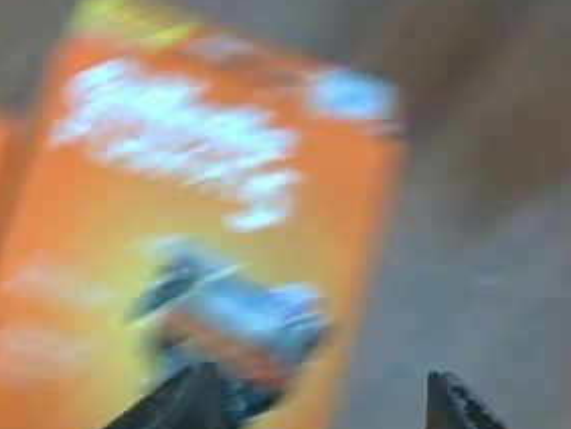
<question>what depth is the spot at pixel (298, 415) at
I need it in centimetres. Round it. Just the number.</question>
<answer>22</answer>
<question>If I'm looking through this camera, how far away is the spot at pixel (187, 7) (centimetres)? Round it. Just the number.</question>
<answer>26</answer>
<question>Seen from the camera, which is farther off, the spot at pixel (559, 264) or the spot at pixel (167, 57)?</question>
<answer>spot at pixel (559, 264)</answer>
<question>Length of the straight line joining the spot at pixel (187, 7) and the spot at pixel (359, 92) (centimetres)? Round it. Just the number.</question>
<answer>6</answer>
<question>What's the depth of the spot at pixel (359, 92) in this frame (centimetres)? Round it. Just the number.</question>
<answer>26</answer>
